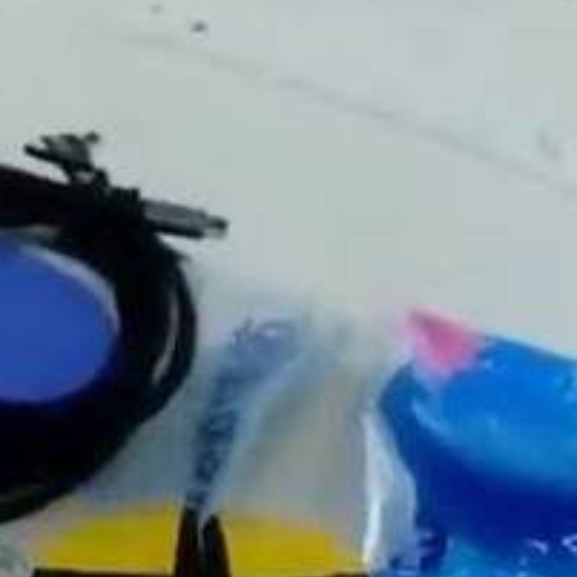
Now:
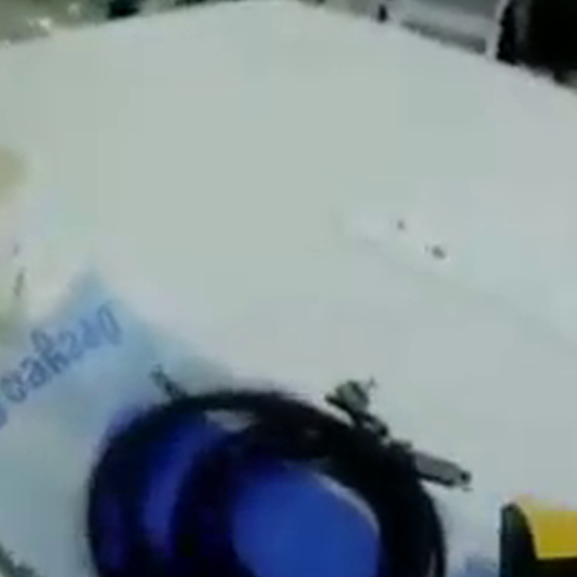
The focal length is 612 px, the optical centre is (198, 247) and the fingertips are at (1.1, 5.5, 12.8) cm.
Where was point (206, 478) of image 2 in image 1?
out of view
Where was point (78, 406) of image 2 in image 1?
out of view
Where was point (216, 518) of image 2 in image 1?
out of view
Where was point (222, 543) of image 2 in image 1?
out of view
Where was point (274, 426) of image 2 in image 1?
out of view
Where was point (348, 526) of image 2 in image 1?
[74, 305]
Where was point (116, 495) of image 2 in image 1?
out of view
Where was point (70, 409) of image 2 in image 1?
out of view
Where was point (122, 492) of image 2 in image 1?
out of view
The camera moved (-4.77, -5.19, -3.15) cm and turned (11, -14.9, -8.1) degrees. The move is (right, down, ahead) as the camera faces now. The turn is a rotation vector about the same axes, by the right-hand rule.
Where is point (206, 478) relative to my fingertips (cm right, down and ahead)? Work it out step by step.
In image 1: out of view, so can't triangulate
Estimated depth ≈ 19.1 cm
Right of the camera ≈ 0.2 cm
Down from the camera ≈ 7.6 cm
Offset = (right, down, depth) - fingertips = (0.2, 7.6, 19.1) - (1.1, 5.5, 12.8) = (-0.9, 2.1, 6.3) cm
Would closing now pinch that exact spot? no
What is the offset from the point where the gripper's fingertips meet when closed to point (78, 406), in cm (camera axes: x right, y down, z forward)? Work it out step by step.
In image 1: out of view, so can't triangulate
Estimated depth ≈ 22.6 cm
Right of the camera ≈ -4.6 cm
Down from the camera ≈ 6.1 cm
Offset = (right, down, depth) - fingertips = (-4.6, 6.1, 22.6) - (1.1, 5.5, 12.8) = (-5.7, 0.6, 9.8) cm
Would closing now pinch that exact spot? no
